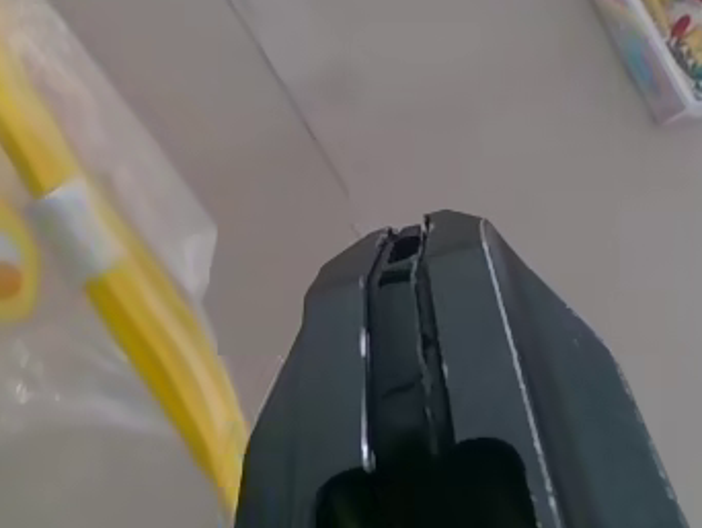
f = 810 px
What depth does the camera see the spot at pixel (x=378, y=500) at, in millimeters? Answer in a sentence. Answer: The estimated depth of the spot at pixel (x=378, y=500) from the camera is 66 millimeters.
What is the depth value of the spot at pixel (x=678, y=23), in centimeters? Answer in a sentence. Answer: Along the camera's viewing axis, the spot at pixel (x=678, y=23) is 41.9 centimeters out.
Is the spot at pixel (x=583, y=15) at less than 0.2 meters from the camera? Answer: No
